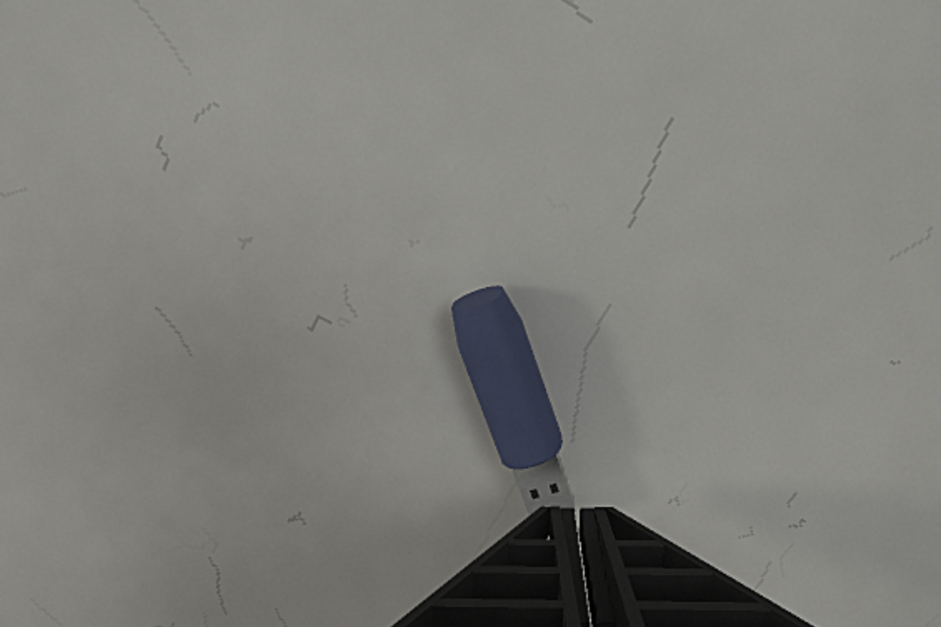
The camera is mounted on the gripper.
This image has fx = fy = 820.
Along the approach vector, what's the offset from the TCP to the surface at (x=350, y=30)? A rough figure will do.
Answer: 0.02 m or so.
Along the approach vector, what's the offset from the TCP to the surface at (x=518, y=117)? A rough figure will do.
Answer: 0.02 m or so.
Along the approach vector, what's the offset from the TCP to the surface at (x=868, y=59)? A rough figure will do.
Answer: 0.02 m or so.
How does the arm need to move the fingertips, in the gripper frame, to reach the plug? A rough figure will do.
Answer: 0.01 m to the left, 0.02 m up and 0.01 m forward in the gripper frame.
Is the surface at (x=350, y=30) on the left or right of the gripper as seen in the photo?
Answer: Left, I think.
